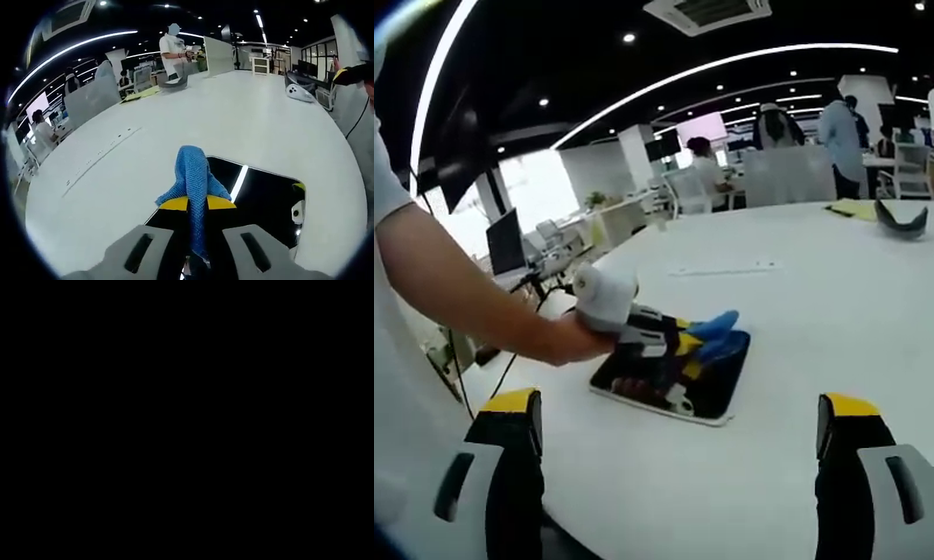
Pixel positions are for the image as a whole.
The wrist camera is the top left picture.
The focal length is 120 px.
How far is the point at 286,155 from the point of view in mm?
160

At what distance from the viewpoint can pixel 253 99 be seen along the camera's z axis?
37.2 centimetres

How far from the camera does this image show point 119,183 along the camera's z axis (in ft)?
0.540

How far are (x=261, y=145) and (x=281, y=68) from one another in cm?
639.7

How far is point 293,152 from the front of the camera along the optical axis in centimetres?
16.1

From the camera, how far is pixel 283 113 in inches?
10.85

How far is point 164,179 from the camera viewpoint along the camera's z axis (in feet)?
0.538

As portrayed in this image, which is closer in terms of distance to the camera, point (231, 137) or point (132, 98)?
point (231, 137)

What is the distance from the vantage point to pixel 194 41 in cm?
452.8

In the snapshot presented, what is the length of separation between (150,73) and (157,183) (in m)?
2.790

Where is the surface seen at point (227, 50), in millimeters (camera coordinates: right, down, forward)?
(376, -1047, 1062)

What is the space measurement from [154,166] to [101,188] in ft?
0.349

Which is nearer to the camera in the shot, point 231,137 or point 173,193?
point 173,193

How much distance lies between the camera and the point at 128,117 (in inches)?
15.88

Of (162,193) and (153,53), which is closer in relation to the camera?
(162,193)

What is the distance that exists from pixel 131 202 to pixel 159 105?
1.227ft

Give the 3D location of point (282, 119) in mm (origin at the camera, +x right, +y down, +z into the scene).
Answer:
(220, -57, 247)
